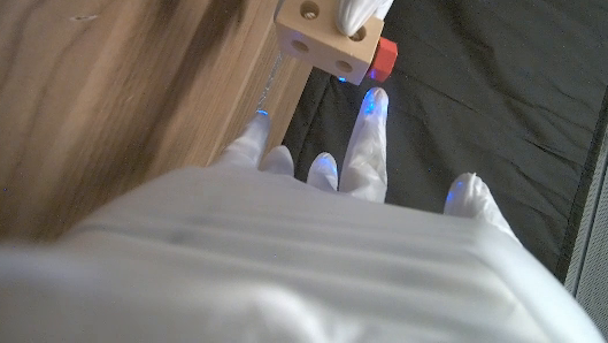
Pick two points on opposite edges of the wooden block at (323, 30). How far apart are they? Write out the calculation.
Real size ≈ 6.2 cm
Opposite edges: (280, 11), (374, 54)
Apparent size = √((374 - 280)² + (54 - 11)²) = 103 px
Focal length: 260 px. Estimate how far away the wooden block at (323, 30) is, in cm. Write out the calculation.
Depth = focal length · real size / apparent size = 260 · 6.2 / 103 = 15.7 cm
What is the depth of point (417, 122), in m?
0.681
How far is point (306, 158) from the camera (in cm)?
64.8
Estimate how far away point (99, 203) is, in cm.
17.4
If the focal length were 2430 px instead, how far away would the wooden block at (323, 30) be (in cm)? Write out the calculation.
Depth = focal length · real size / apparent size = 2430 · 6.2 / 103 = 146.3 cm
